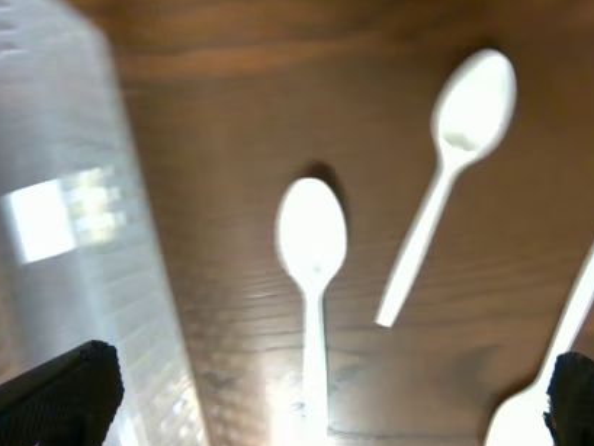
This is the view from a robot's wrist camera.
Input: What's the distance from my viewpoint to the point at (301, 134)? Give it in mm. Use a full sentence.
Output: The camera sees the point at (301, 134) at a depth of 281 millimetres.
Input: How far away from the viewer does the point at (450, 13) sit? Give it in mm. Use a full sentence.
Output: The distance from the camera to the point at (450, 13) comes out to 265 millimetres.
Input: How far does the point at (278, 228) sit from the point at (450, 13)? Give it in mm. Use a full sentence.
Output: The point at (450, 13) and the point at (278, 228) sit about 162 millimetres from each other.
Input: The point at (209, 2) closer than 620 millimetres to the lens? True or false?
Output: True
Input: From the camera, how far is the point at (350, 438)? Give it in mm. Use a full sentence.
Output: The image puts the point at (350, 438) at a depth of 289 millimetres.
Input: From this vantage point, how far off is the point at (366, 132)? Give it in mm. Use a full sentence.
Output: The depth of the point at (366, 132) is 276 millimetres.
